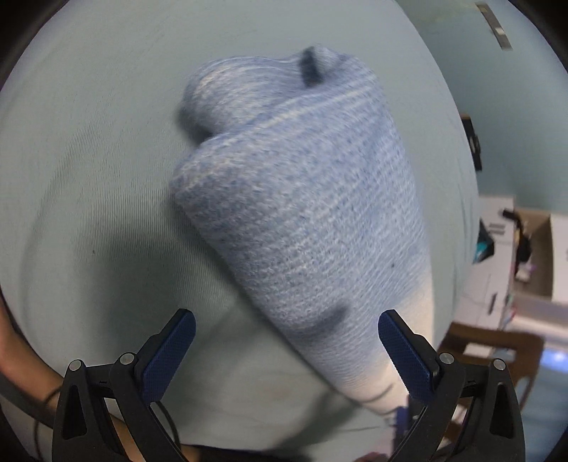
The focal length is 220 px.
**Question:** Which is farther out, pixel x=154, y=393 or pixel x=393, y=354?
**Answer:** pixel x=393, y=354

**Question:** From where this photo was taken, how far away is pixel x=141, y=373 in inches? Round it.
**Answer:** 2

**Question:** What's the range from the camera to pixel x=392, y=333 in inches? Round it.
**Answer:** 3

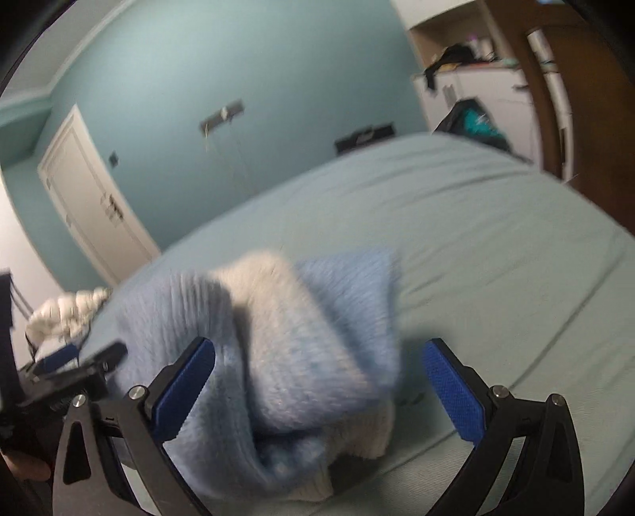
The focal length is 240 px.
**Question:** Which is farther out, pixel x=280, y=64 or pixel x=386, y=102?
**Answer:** pixel x=386, y=102

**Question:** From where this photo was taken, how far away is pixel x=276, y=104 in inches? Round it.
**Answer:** 51

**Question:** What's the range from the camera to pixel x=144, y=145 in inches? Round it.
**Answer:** 50

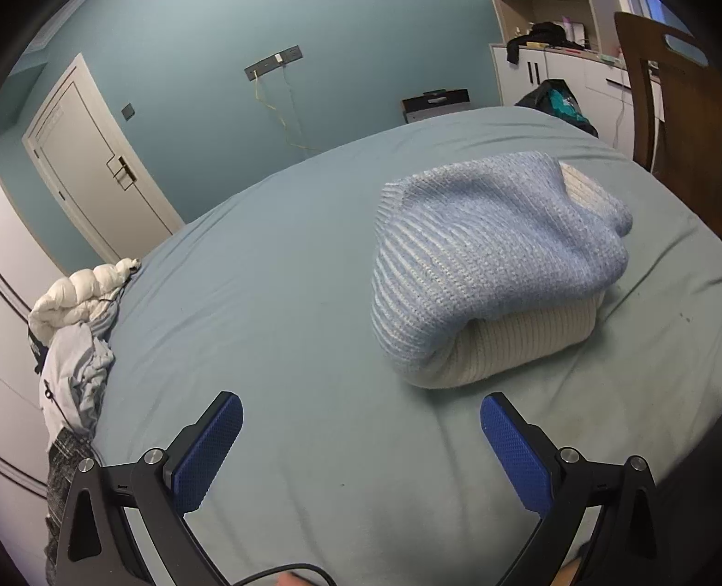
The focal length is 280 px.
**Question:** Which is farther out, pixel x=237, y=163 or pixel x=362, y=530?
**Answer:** pixel x=237, y=163

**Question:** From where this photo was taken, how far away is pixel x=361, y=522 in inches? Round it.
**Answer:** 7

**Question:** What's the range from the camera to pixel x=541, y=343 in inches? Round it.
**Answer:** 8

